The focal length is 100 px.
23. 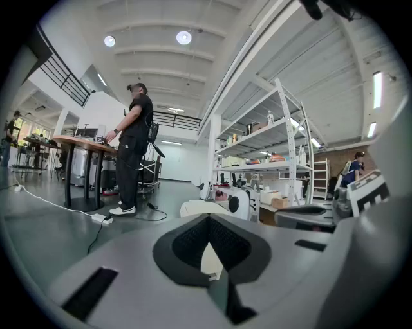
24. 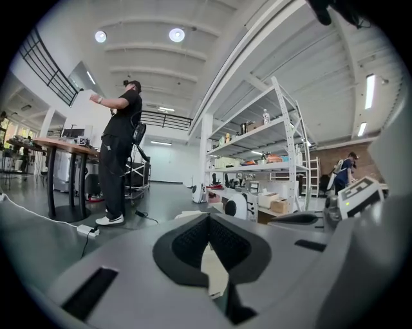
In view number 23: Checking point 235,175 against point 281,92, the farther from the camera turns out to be point 235,175.
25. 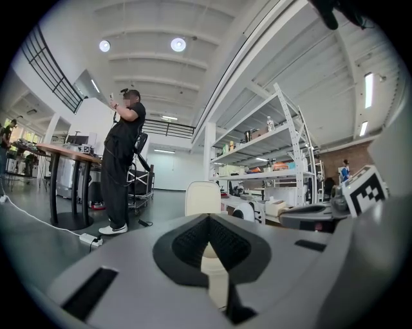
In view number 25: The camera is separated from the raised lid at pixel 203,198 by 47 centimetres.
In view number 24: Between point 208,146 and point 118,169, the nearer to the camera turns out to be point 118,169.
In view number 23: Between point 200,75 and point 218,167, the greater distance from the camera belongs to point 200,75.
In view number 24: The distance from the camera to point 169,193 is 252 centimetres.
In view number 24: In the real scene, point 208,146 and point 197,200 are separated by 129 centimetres, point to point.
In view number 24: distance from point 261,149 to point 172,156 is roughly 414 centimetres
